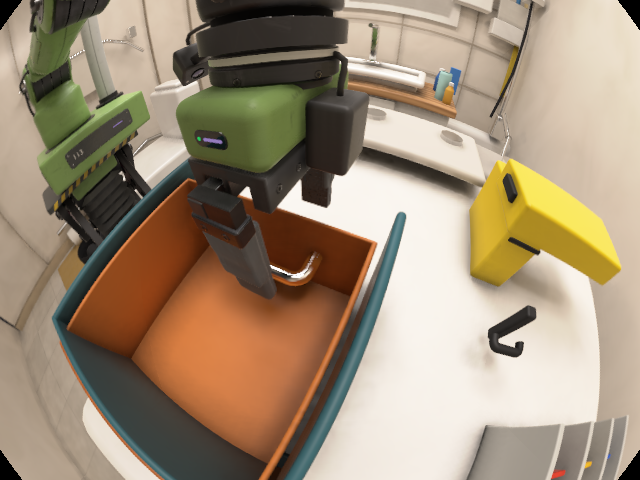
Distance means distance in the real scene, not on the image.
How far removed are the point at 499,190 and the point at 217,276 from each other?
35.9cm

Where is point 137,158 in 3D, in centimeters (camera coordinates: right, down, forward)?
(-144.8, -64.7, 134.5)

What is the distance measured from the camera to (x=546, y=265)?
10.49 inches

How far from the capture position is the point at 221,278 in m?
0.240

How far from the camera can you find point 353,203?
1.097 ft

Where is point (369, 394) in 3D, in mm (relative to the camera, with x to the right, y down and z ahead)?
(47, 147, 181)

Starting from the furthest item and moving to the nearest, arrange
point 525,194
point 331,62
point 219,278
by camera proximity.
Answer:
point 219,278 > point 525,194 > point 331,62

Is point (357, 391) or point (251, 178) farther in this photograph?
point (357, 391)

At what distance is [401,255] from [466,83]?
2.083m

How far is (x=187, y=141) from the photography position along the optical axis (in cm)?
8.3

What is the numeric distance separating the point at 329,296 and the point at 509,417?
0.269 m

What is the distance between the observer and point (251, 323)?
21.1cm

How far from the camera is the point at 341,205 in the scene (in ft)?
1.086

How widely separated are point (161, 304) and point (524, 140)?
5.813 feet

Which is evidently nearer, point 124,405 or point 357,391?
point 124,405

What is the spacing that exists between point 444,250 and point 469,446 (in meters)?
0.252

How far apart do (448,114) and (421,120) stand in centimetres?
54.6

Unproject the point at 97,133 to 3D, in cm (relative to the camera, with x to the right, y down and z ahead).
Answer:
(-43.1, -20.6, 26.1)

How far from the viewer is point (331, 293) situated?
23.4cm

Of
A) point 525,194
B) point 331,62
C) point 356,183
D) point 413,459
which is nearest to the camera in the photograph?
point 331,62

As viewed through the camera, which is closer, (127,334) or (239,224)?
(239,224)

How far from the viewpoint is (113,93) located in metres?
0.335

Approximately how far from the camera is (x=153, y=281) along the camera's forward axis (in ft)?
0.630
